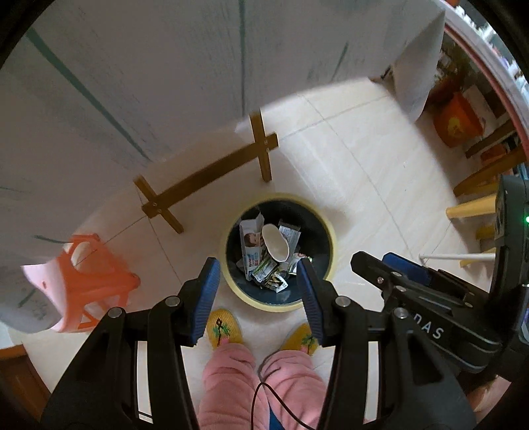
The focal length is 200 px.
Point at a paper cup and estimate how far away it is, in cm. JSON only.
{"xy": [275, 243], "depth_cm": 49.7}
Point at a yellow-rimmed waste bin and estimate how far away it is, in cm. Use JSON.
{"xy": [329, 232], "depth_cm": 39.7}
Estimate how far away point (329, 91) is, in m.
0.869
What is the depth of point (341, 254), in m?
0.689
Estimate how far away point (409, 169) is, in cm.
81.3
